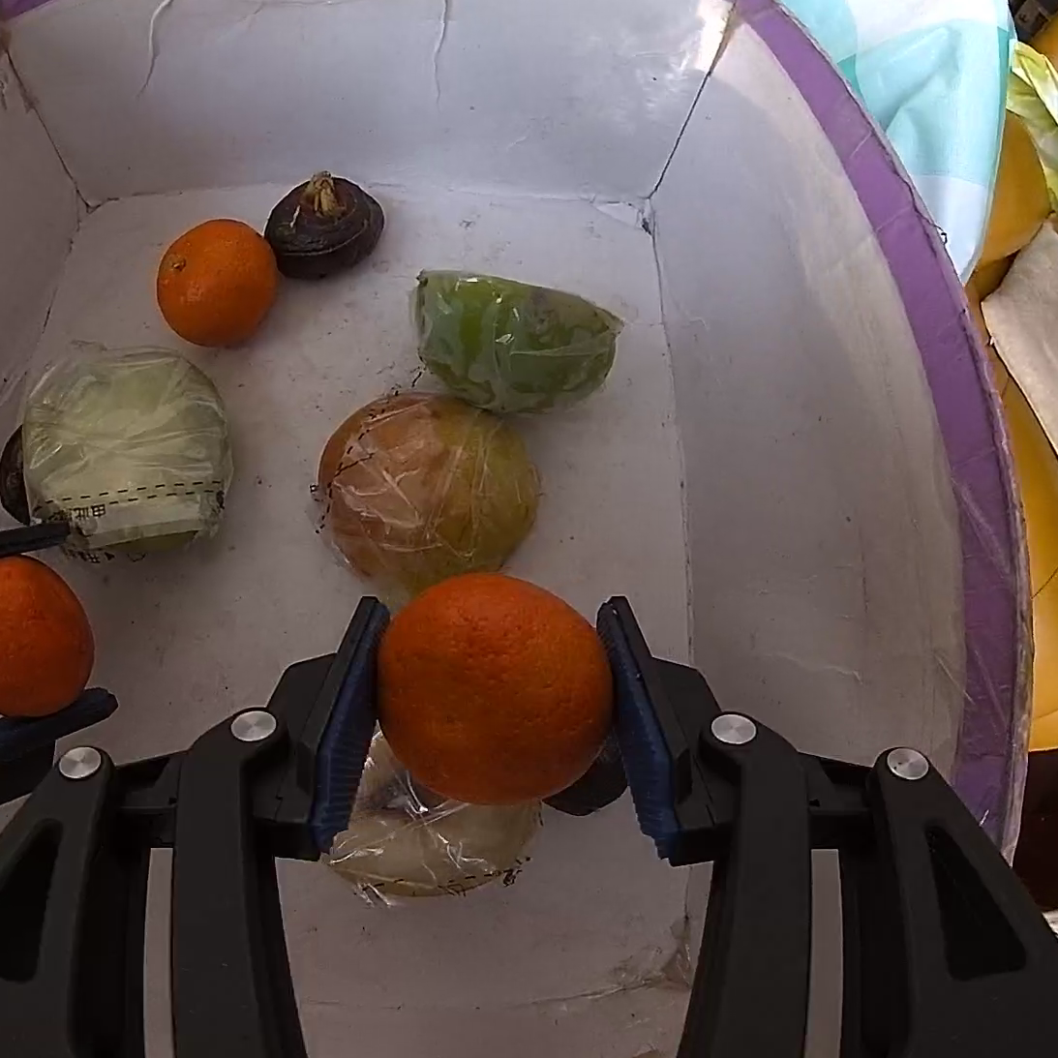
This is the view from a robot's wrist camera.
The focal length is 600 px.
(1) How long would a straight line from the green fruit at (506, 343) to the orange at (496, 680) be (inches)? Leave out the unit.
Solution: 3.2
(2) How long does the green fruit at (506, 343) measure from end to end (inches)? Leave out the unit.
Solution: 2.0
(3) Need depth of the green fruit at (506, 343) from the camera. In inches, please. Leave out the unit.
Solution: 5.5
